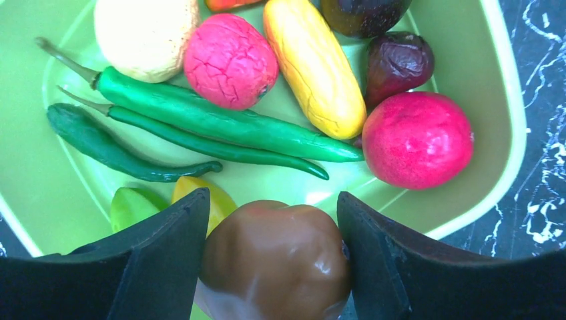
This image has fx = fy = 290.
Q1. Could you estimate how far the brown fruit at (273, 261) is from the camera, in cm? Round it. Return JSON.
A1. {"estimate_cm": 10}

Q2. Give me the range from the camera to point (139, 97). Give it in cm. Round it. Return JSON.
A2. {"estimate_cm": 24}

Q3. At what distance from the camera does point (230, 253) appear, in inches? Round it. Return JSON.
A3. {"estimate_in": 4}

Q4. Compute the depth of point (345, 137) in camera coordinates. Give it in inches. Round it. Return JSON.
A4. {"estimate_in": 9}

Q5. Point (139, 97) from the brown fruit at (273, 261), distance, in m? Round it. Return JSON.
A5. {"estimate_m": 0.20}

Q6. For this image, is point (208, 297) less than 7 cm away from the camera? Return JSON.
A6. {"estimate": false}

